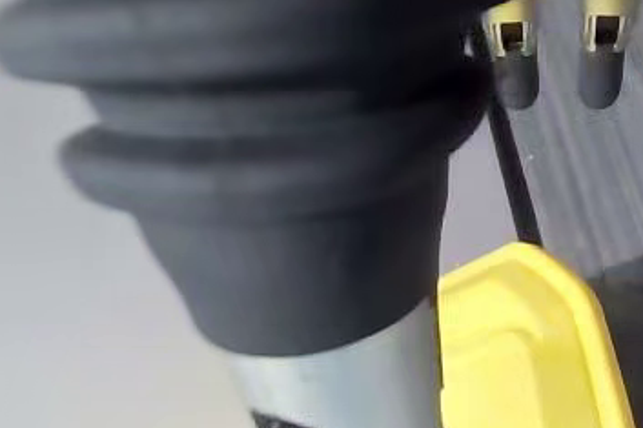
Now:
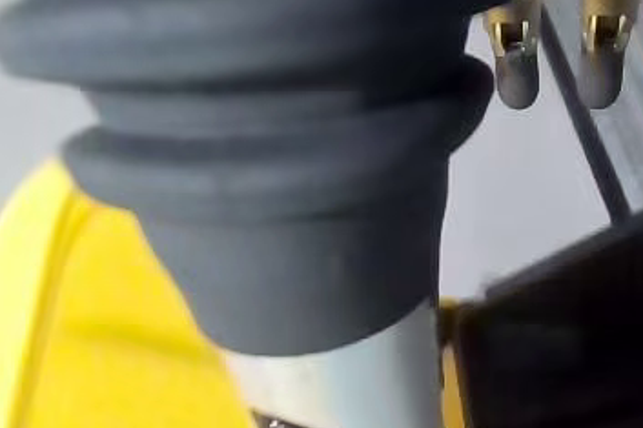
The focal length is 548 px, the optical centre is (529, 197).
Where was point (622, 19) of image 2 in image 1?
on the gripper
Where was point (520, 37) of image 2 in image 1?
on the gripper
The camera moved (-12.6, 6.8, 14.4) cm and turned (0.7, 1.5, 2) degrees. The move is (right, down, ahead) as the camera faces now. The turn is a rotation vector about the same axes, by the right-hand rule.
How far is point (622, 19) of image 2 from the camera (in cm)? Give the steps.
Match in image 1: it moves with the camera, so can't triangulate
Depth ≈ 15.4 cm
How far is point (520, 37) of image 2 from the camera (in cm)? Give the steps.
Match in image 1: it moves with the camera, so can't triangulate
Depth ≈ 14.3 cm
